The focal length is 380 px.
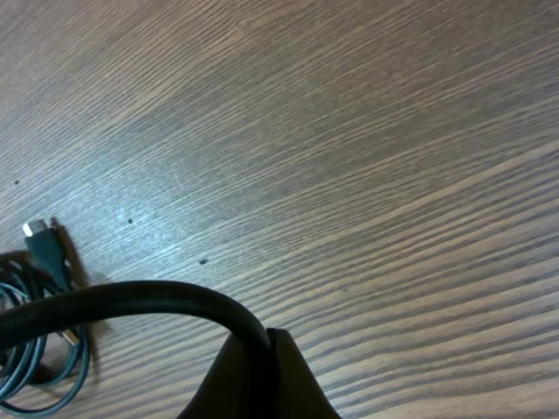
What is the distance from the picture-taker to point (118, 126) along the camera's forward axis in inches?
9.69

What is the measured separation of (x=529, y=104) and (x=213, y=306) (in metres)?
0.182

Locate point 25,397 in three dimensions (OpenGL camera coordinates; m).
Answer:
(-0.208, -0.154, -0.297)

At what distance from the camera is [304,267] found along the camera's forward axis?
0.724ft

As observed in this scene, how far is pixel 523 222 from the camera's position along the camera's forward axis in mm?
188

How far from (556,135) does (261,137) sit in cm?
14.5

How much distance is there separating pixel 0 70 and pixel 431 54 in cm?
29.6

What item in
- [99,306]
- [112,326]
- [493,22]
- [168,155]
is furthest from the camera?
[112,326]

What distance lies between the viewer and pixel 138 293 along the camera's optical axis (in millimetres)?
68

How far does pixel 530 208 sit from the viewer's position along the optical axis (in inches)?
7.34

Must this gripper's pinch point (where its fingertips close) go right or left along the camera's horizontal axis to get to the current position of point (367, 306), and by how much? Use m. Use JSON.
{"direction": "right", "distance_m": 0.054}

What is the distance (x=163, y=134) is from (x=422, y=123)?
15.2 cm

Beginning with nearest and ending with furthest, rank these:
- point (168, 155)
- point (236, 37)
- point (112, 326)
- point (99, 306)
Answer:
point (99, 306) < point (236, 37) < point (168, 155) < point (112, 326)

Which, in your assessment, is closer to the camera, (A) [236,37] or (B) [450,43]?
(B) [450,43]

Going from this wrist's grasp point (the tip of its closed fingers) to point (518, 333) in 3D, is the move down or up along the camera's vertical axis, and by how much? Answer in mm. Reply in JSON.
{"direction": "down", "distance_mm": 27}

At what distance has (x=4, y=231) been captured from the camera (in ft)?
0.934

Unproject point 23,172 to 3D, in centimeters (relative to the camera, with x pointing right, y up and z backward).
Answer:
(-19.2, 2.8, -27.3)

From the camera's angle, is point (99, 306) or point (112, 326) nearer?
point (99, 306)

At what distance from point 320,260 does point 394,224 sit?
0.045m

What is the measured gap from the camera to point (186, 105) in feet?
0.757

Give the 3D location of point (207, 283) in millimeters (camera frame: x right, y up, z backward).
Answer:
(-46, -47, -239)

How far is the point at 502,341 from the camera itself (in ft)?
0.642

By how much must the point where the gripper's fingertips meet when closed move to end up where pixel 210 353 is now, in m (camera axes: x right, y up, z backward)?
(-0.041, -0.059, -0.149)

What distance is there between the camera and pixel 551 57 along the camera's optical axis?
17.8 cm

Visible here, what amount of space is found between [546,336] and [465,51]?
0.145 meters

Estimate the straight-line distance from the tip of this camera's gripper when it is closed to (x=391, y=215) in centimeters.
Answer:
13.1

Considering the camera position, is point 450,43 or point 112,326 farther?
point 112,326
